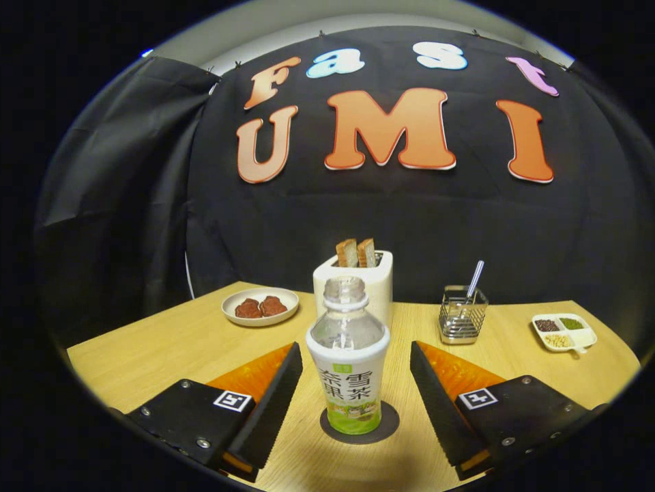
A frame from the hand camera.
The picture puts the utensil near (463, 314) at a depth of 30.4 centimeters.
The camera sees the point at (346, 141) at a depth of 51.7 centimeters.
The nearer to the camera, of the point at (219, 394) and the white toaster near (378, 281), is the point at (219, 394).
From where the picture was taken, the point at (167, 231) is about 69.4 centimeters away.
